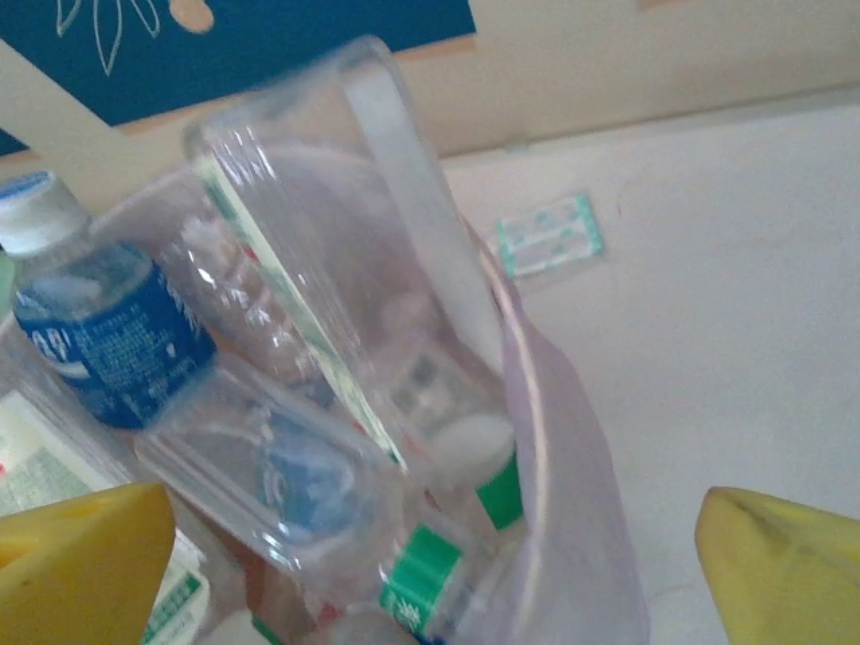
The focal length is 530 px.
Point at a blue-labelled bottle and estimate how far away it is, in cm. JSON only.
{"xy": [105, 319], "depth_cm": 21.0}
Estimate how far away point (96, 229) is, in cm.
21.6
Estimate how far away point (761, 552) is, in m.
0.08
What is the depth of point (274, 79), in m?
0.51
